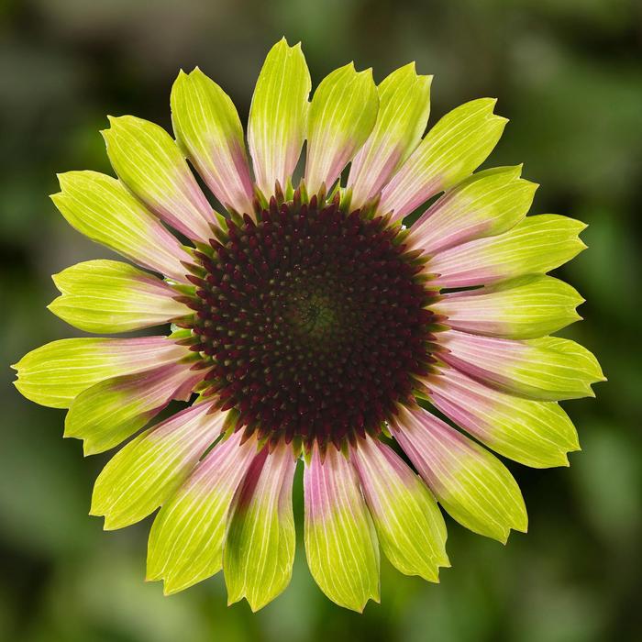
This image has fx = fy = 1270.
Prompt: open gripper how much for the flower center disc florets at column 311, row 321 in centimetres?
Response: 4.1 centimetres

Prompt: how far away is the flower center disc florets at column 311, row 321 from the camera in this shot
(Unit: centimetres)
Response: 21.0 centimetres

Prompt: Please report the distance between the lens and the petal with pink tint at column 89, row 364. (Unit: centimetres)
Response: 21.0 centimetres

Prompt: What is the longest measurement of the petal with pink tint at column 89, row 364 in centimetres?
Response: 2.9 centimetres

